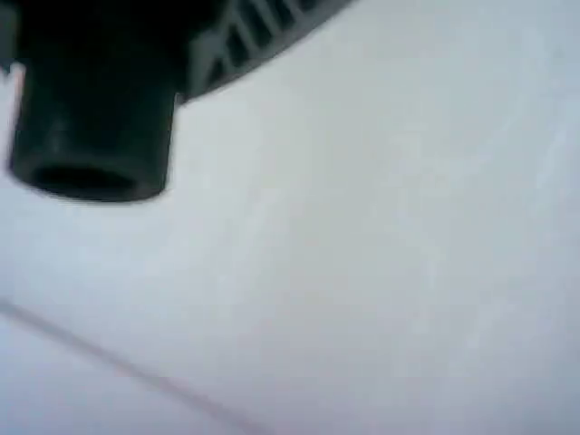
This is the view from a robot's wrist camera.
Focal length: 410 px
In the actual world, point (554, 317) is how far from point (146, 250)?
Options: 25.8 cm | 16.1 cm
25.8 cm
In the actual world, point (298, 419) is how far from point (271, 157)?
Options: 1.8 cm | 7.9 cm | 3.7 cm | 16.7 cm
16.7 cm
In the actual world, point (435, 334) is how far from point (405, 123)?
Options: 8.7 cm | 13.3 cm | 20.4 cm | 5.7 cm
13.3 cm
